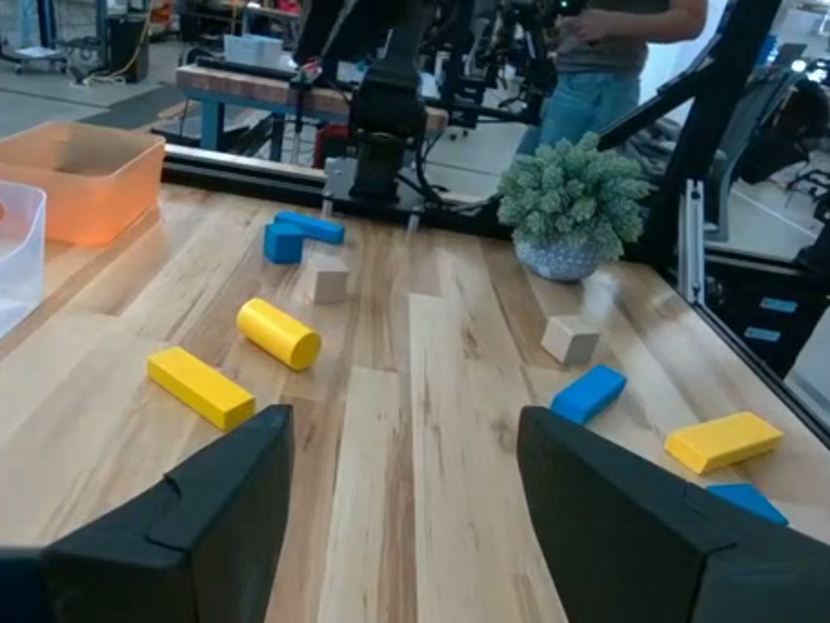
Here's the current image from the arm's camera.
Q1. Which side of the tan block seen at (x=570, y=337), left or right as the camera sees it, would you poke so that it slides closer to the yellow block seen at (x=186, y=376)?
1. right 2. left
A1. 1.

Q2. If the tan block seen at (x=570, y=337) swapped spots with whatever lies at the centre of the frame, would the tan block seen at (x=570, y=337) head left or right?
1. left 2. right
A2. 1.

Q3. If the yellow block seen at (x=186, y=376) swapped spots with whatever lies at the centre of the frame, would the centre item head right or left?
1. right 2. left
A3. 2.

